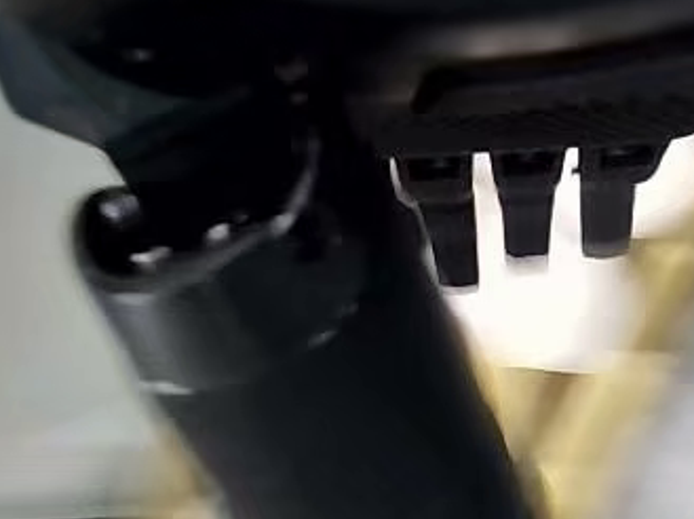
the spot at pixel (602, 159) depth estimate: 114 millimetres
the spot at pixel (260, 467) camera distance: 68 millimetres
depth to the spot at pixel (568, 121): 64 millimetres
